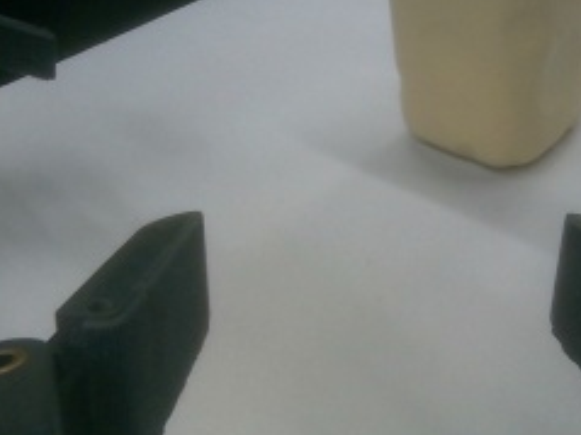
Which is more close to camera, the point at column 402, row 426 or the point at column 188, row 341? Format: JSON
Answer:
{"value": "point at column 188, row 341"}
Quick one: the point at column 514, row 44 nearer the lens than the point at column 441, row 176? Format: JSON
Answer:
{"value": true}
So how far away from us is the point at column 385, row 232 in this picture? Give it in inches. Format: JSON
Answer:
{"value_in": 9.9}
